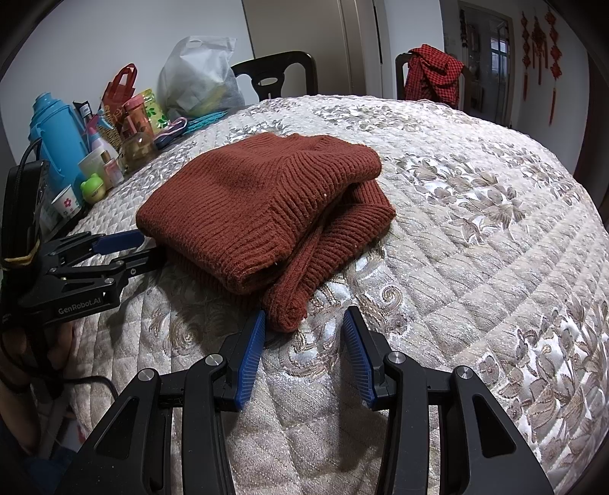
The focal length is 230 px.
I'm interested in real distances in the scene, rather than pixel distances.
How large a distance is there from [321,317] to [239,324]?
49mm

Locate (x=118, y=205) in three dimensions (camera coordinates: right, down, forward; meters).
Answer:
(-0.314, -0.085, 0.302)

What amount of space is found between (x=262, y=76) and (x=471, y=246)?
0.952m

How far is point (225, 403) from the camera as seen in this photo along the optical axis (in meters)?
0.065

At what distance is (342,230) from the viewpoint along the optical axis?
148 millimetres

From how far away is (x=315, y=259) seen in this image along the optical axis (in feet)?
0.457

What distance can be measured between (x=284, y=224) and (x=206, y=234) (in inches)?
1.93

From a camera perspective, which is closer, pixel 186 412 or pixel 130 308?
pixel 186 412

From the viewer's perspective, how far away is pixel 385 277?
14.1 centimetres

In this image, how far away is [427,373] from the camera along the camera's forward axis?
72 millimetres

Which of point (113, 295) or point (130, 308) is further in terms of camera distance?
point (130, 308)

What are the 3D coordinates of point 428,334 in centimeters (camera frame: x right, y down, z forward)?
(7.0, 4.3, 11.1)

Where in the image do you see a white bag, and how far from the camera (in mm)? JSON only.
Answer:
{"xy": [199, 76], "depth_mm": 595}

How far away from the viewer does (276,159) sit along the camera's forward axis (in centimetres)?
17.0

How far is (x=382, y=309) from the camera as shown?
0.126m

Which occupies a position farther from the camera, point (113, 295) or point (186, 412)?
point (113, 295)

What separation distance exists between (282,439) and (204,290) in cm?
10.9

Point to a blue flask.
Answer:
(56, 133)

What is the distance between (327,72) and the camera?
0.890 m
